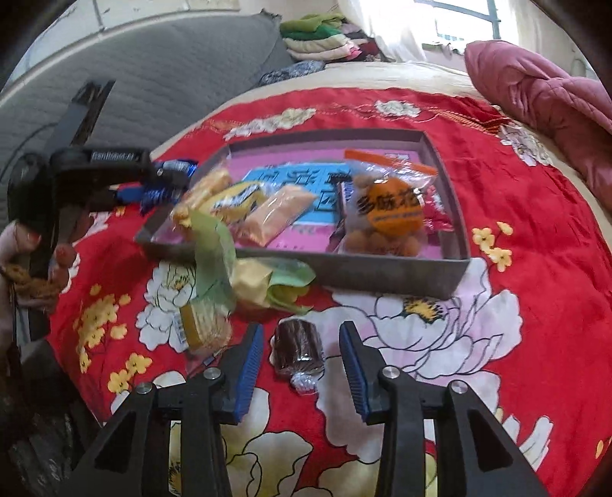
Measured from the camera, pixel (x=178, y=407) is 6.1 cm away.
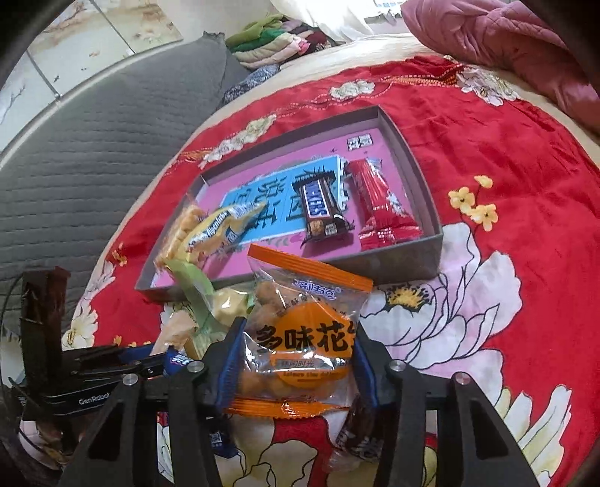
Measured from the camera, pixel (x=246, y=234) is 22.9 cm away.
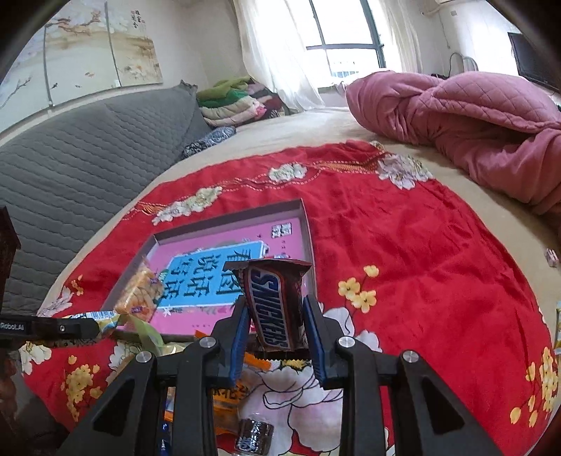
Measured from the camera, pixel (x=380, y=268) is 22.2 cm away.
